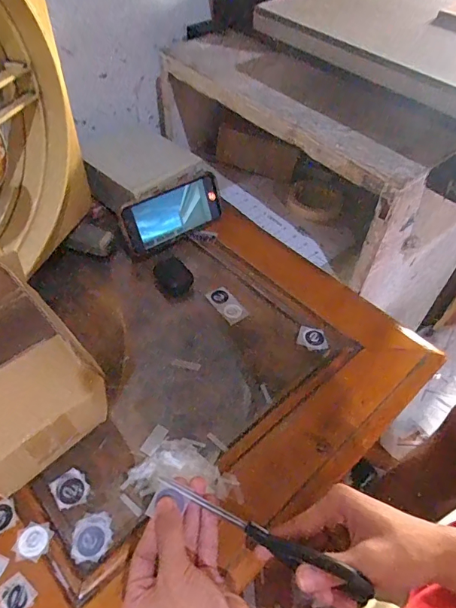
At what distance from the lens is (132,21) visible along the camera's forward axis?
2.388 ft

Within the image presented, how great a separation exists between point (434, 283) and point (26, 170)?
87.1 cm

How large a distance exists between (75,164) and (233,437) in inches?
16.74

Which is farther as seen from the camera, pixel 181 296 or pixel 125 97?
pixel 125 97

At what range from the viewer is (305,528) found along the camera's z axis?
0.36 m

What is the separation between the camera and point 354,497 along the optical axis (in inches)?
14.28

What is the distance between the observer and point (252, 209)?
770 millimetres

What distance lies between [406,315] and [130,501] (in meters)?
0.89

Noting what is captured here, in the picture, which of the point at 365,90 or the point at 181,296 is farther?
the point at 181,296

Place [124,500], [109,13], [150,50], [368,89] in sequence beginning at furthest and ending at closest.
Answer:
[150,50], [109,13], [368,89], [124,500]

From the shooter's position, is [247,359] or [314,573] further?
[247,359]

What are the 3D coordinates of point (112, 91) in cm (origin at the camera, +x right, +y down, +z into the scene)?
(-21.1, -38.8, 76.5)

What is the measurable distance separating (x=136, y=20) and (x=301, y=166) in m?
0.38

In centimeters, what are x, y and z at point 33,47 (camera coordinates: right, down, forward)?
(-21.9, -29.0, 47.3)

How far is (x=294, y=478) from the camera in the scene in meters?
0.45

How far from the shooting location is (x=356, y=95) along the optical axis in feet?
1.71

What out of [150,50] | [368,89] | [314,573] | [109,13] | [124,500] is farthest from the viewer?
[150,50]

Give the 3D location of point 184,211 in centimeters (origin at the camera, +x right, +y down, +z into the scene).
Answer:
(-6.8, -14.5, 65.9)

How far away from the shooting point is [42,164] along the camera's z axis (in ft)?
1.84

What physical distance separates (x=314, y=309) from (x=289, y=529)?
0.30 m

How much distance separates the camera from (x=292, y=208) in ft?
2.54

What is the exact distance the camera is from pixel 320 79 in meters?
0.55

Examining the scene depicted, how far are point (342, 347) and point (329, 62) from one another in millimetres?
356
